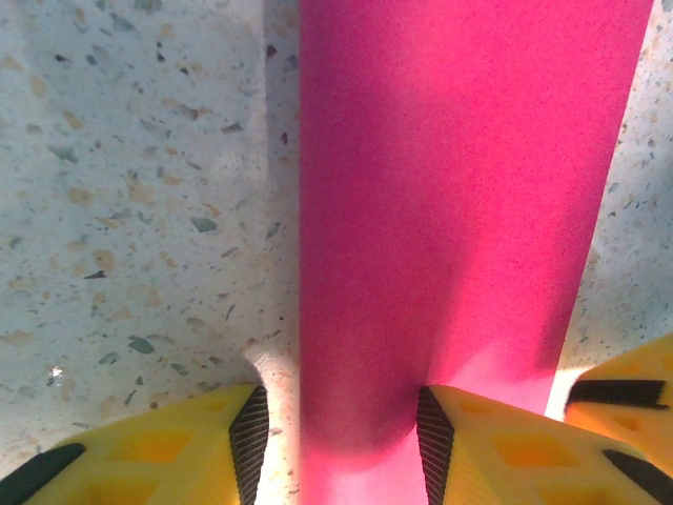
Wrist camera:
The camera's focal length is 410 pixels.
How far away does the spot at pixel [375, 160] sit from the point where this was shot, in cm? 7.6 cm
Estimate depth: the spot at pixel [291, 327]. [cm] 8.9 cm
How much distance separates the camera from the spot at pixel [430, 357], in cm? 9.8 cm
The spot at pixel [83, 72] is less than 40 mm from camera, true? No
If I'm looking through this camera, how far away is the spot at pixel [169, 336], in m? 0.079 m
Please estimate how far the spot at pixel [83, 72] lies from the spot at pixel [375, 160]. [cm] 4.8 cm
